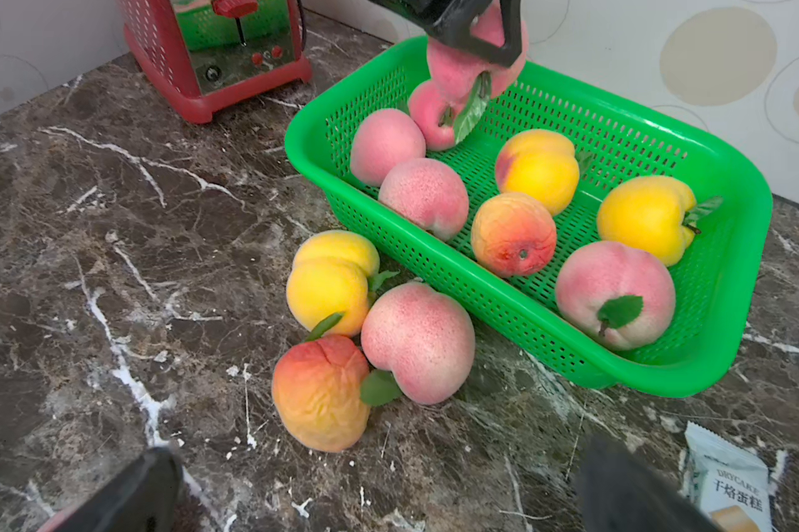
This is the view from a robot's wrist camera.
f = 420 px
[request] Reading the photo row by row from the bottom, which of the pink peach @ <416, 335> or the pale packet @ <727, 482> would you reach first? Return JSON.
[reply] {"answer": "the pale packet"}
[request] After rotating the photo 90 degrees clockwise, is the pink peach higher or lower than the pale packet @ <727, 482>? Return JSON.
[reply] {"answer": "higher"}
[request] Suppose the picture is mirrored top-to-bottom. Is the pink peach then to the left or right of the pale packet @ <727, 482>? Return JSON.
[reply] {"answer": "left"}
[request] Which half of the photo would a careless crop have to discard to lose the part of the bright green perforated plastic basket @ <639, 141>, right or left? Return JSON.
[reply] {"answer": "right"}
